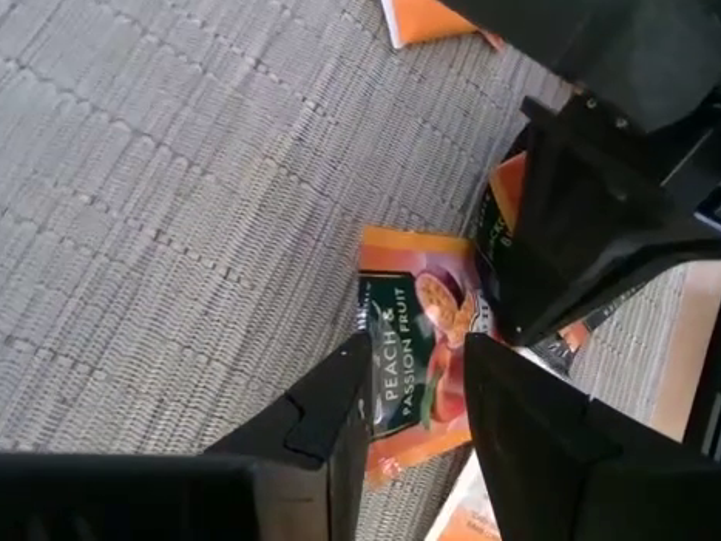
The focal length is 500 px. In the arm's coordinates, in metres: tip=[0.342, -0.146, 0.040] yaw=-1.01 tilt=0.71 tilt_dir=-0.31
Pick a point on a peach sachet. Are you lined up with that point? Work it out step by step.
Peach sachet: pixel (417, 333)
Where the gripper would land if it went straight down: (317, 344)
Error right in the picture ≈ 0.029 m
Error up in the picture ≈ 0.003 m
Picture right, in the arm's axes = (cos(yaw), sin(yaw)) = (cos(-1.01), sin(-1.01)) = (0.532, -0.847)
Picture up, in the arm's axes = (-sin(yaw), cos(yaw)) = (0.847, 0.532)
Move = error right × picture right + error up × picture up = 0.029 × (0.532, -0.847) + 0.003 × (0.847, 0.532) = (0.018, -0.023) m
Target = tip + move = (0.342, -0.146) + (0.018, -0.023) = (0.360, -0.169) m
Distance to move = √(0.018² + (-0.023)²) = 0.029 m
Lined up (within 0.02 m)? 0.029 ≥ 0.02, so no
